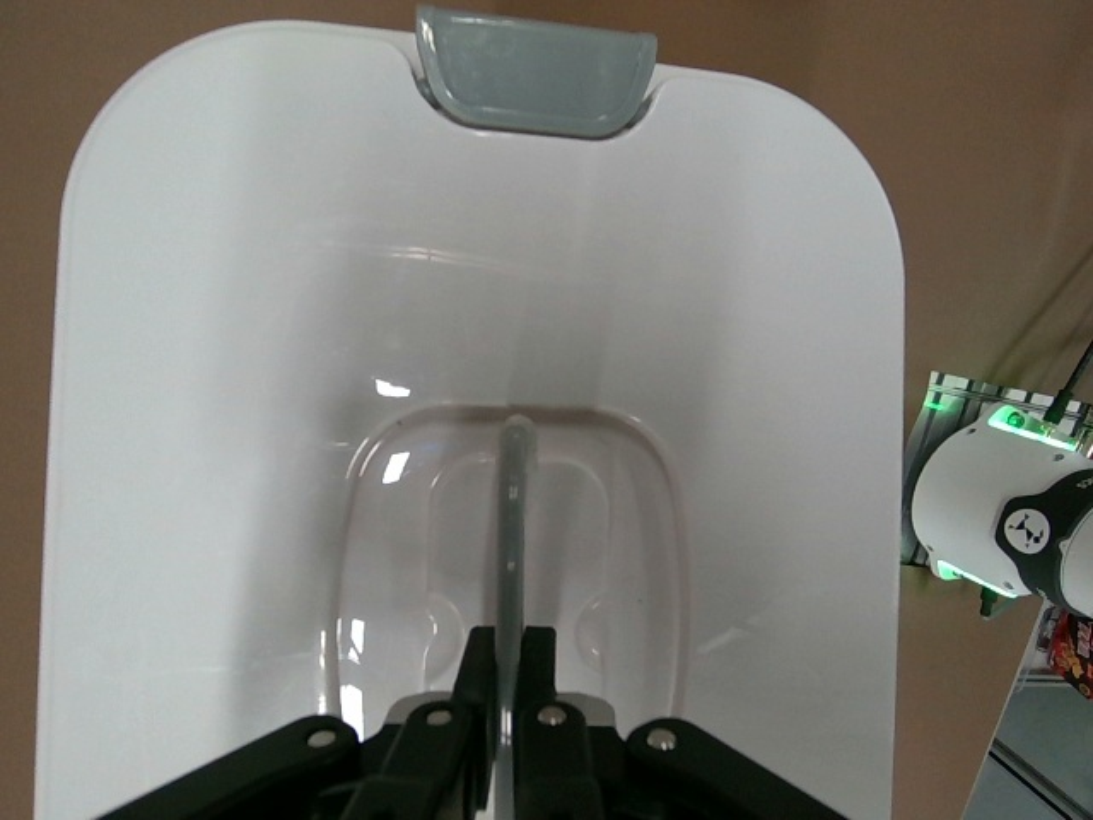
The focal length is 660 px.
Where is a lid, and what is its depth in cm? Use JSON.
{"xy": [222, 427], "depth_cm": 18.0}
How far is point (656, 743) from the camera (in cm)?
10.8
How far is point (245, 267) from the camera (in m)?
0.177
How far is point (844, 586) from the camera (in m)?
0.201
